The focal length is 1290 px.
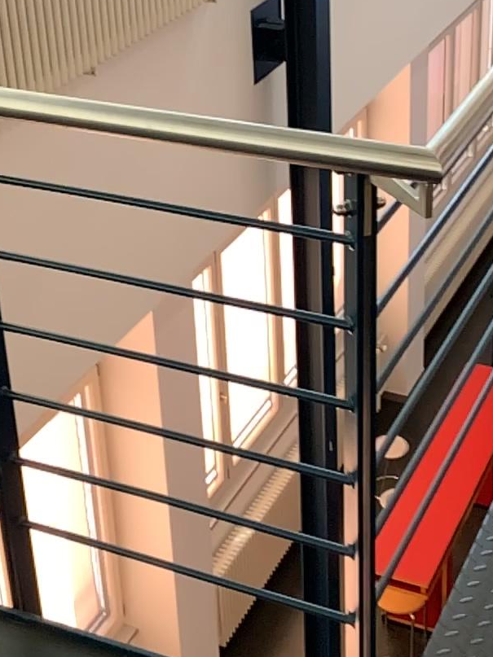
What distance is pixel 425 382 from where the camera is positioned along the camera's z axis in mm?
2111

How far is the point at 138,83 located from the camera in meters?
4.66

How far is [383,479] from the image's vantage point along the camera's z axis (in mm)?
2072

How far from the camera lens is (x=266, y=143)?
1593 millimetres

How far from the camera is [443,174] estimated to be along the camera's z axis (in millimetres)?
1622

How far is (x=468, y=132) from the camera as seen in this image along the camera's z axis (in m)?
1.65

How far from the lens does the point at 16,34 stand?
392 centimetres
